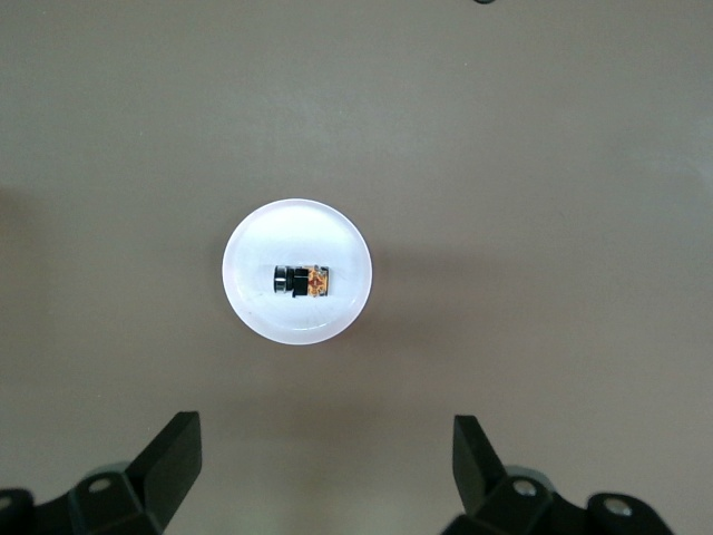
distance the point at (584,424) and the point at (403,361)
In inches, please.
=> roughly 10.8 in
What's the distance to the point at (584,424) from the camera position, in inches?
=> roughly 23.6 in
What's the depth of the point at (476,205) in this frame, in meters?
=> roughly 0.540 m
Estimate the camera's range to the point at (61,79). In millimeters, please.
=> roughly 497 mm
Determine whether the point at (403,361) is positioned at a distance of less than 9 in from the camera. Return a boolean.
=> false
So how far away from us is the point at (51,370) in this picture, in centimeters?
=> roughly 56.3 cm
